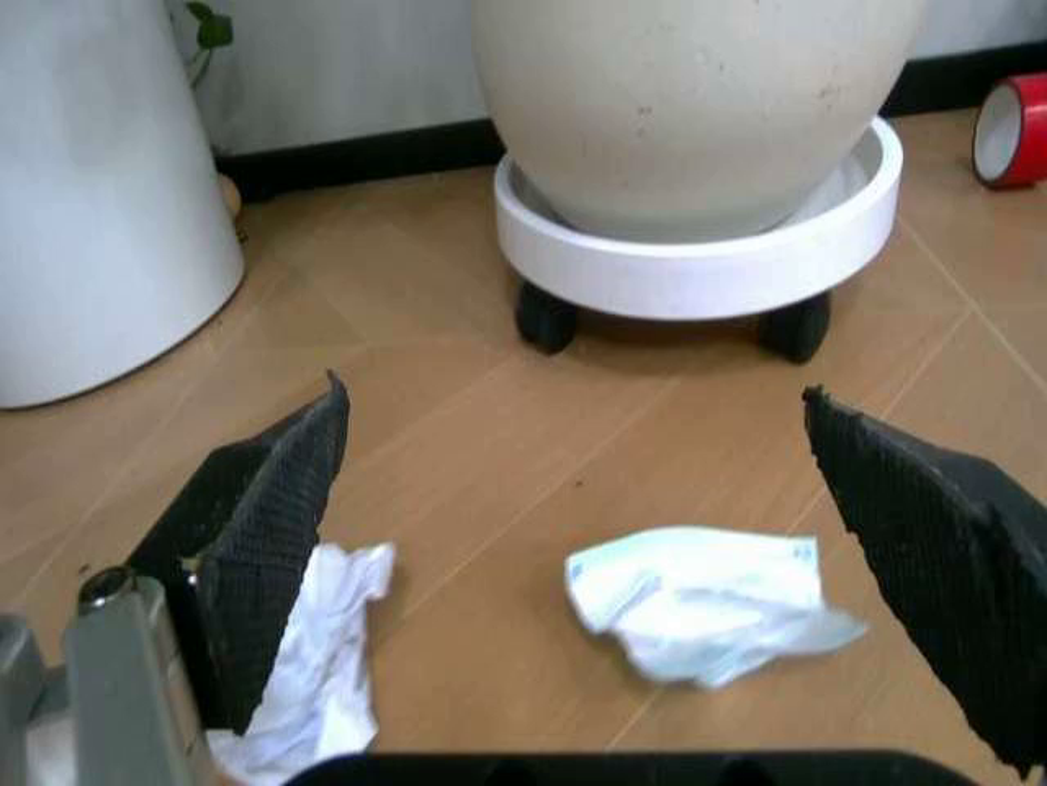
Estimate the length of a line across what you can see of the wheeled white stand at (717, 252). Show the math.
Real size ≈ 32.9 cm
Endpoints: (521, 273), (888, 234)
Size in the image = √((888 − 521)² + (273 − 234)²) = 369 px
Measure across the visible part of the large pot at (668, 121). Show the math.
Real size ≈ 30.7 cm
Endpoints: (496, 121), (869, 121)
Size in the image = 869 − 496 = 373 px
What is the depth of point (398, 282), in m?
0.709
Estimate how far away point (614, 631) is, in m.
0.334
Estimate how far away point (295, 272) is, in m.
0.776
